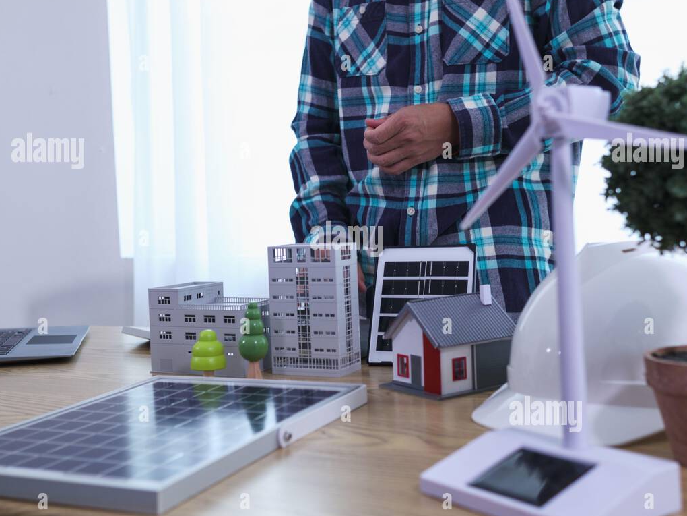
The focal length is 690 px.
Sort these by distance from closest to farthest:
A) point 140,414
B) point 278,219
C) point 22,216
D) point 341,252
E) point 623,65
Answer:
point 140,414
point 341,252
point 623,65
point 278,219
point 22,216

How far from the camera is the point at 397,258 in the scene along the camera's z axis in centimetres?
117

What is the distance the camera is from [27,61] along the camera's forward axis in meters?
3.13

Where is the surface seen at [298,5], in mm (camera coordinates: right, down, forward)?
(-163, -916, 2518)

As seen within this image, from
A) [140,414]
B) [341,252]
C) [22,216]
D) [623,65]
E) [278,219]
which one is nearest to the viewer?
[140,414]

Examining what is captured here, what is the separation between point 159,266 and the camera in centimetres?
284

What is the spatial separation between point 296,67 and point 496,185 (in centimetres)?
201

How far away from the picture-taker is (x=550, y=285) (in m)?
0.82

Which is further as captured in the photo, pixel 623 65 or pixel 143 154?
pixel 143 154

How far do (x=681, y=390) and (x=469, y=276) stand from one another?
0.49m

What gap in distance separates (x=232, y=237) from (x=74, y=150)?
38.1 inches

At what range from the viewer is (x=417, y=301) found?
0.97 meters

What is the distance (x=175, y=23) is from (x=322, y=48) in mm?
1369

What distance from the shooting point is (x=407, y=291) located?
114 cm

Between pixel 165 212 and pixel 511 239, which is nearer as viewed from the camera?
pixel 511 239

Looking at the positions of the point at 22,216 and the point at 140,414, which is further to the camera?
the point at 22,216

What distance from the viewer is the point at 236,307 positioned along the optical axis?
1.11 m

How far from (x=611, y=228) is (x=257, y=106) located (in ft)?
4.38

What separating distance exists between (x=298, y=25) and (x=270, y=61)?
0.17 metres

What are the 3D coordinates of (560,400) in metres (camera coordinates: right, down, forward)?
(0.23, 0.15, 0.73)

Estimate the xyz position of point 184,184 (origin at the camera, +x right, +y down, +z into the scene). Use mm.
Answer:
(-624, -289, 2714)

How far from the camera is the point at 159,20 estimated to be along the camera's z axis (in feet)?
9.15

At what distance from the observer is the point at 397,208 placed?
4.73 feet
